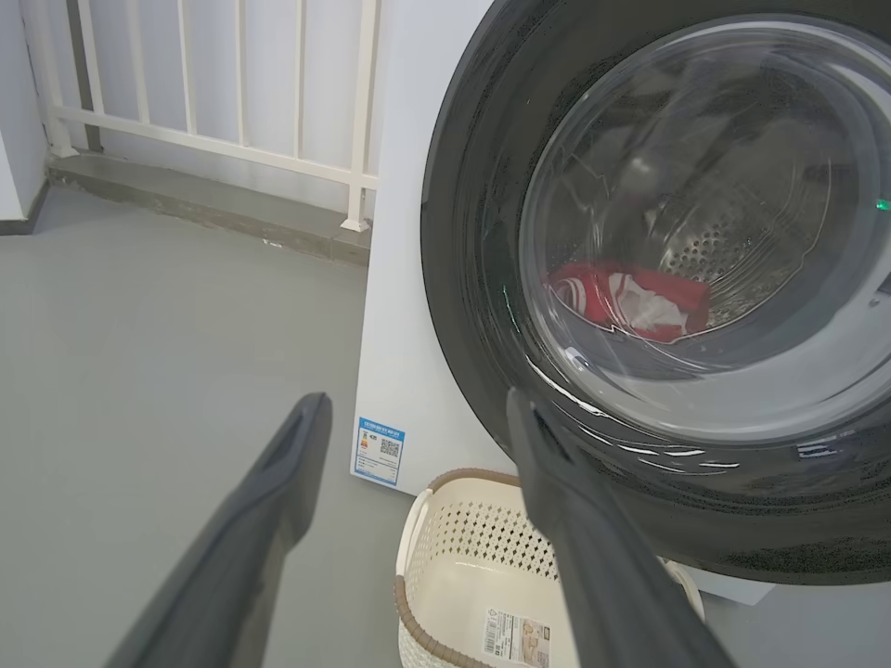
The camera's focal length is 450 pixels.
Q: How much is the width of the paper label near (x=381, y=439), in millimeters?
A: 61 millimeters or so.
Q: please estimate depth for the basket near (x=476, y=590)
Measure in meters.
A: Roughly 0.525 meters from the viewpoint.
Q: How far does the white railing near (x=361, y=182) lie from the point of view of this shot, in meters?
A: The camera is 1.158 meters from the white railing near (x=361, y=182).
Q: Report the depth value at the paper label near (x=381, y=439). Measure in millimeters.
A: Roughly 569 millimeters from the viewpoint.
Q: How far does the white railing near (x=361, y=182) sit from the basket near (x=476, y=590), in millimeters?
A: Best guess: 954 millimeters.
